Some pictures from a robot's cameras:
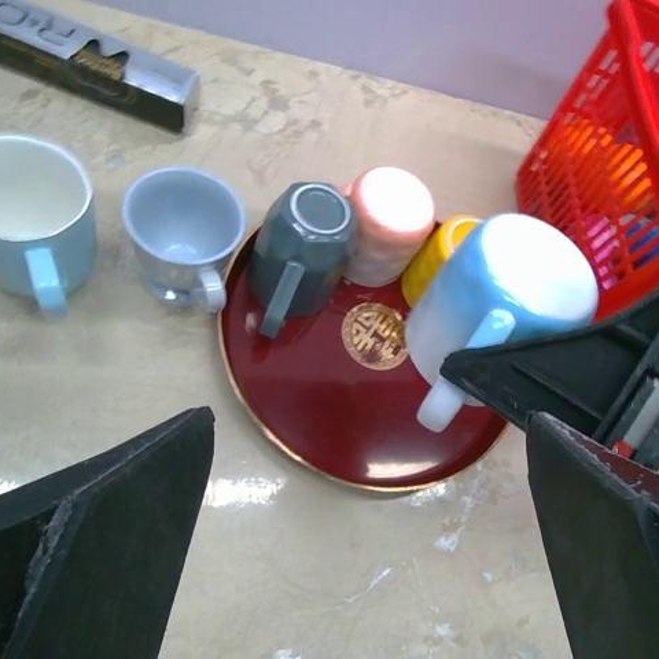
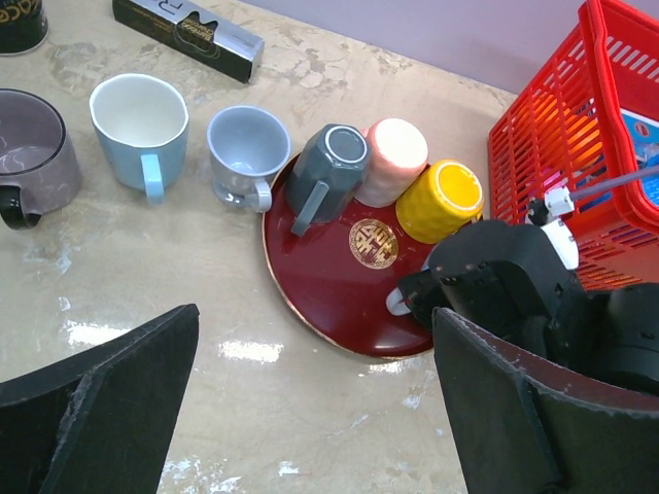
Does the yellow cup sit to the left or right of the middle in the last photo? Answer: Right
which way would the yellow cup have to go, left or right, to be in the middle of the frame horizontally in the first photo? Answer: Left
